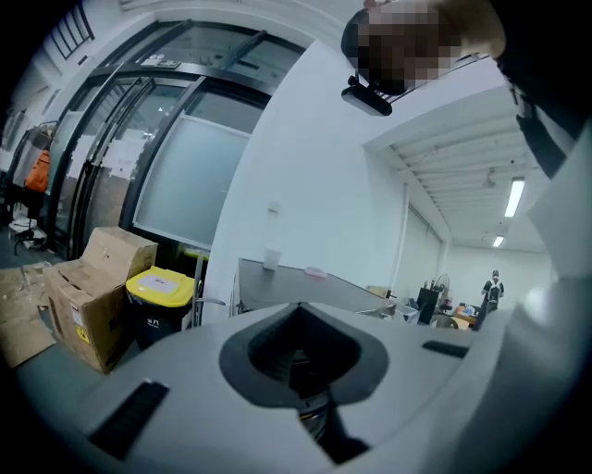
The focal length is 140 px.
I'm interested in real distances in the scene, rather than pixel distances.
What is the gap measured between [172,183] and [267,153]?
87.5 centimetres

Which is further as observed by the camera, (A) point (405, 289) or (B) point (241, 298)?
(A) point (405, 289)

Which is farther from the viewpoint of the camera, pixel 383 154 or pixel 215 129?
pixel 383 154

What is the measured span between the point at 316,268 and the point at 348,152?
1255 mm

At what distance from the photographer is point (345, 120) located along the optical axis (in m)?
1.264

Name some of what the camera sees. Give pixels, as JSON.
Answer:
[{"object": "cardboard box", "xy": [98, 287]}, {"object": "yellow lid", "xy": [162, 292]}]

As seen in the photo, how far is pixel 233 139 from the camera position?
1104 millimetres

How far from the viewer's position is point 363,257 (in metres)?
1.442

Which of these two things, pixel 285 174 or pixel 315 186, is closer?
pixel 285 174

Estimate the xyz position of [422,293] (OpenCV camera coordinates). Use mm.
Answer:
(2297, 1059, 1964)

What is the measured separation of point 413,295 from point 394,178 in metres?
2.758

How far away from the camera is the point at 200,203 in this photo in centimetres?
104.7

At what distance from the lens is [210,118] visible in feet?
3.319

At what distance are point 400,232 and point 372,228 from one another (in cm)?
72.8

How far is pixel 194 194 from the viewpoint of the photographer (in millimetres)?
1022

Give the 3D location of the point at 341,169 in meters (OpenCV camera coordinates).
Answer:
(0.431, -0.643, 1.258)

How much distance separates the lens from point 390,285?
172.2cm

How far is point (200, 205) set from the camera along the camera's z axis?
104.8 cm
